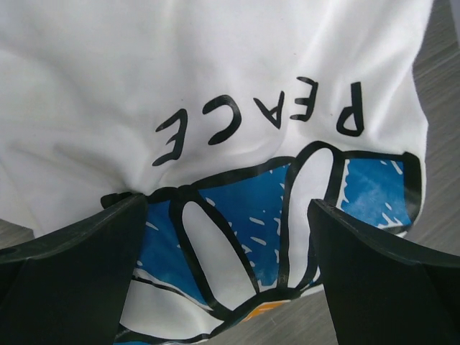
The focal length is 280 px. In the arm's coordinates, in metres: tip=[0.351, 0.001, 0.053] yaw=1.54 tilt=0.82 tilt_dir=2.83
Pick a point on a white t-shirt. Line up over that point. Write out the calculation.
White t-shirt: at (262, 107)
Going straight down, the gripper lands at: (223, 203)
Error right in the picture ≈ 0.018 m
Error up in the picture ≈ 0.052 m
Picture right, in the arm's axes = (cos(yaw), sin(yaw)) = (cos(1.54), sin(1.54)) = (0.031, 1.000)
Picture up, in the arm's axes = (-sin(yaw), cos(yaw)) = (-1.000, 0.031)
Move = error right × picture right + error up × picture up = 0.018 × (0.031, 1.000) + 0.052 × (-1.000, 0.031) = (-0.051, 0.020) m
Goal = tip + move = (0.351, 0.001) + (-0.051, 0.020) = (0.300, 0.021) m
Distance to move = √((-0.051)² + 0.020²) = 0.055 m
Lined up before the move (within 0.02 m)? 0.055 ≥ 0.02, so no
